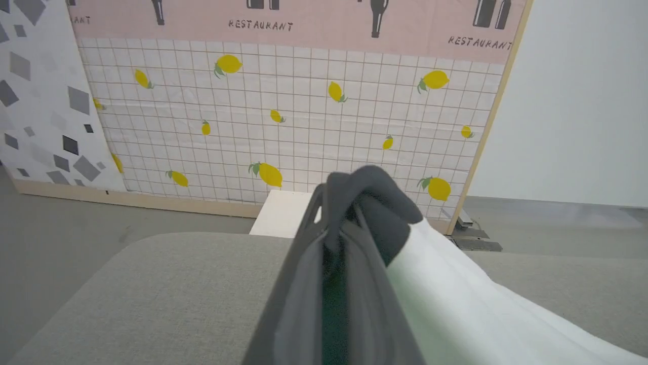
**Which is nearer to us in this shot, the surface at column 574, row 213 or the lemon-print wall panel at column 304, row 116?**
lemon-print wall panel at column 304, row 116

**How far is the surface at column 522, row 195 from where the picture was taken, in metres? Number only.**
1.026

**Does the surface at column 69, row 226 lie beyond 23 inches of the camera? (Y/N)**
Y.

